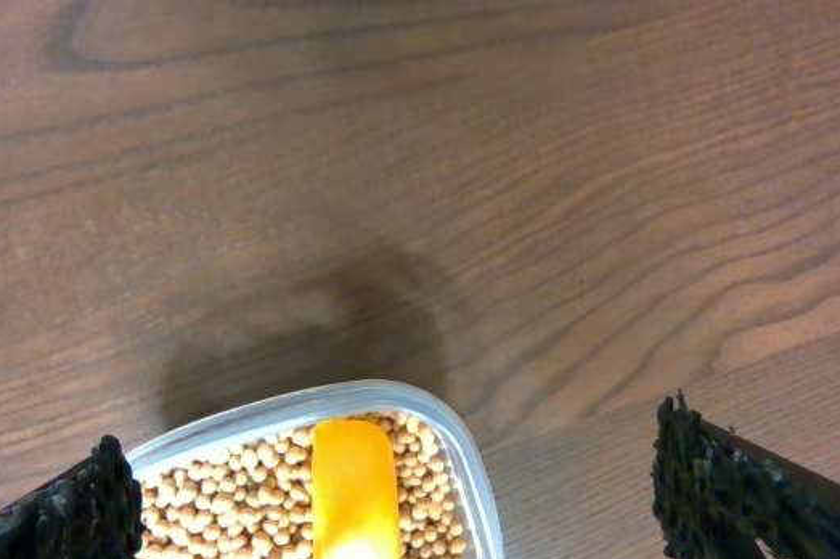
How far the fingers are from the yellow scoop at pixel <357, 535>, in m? 0.098 m, roughly.
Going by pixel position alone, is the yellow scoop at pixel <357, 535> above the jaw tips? No.
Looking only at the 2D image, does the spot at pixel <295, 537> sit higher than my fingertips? No.
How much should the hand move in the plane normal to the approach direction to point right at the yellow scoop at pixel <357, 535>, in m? Shift 0.007 m to the left and 0.081 m down.
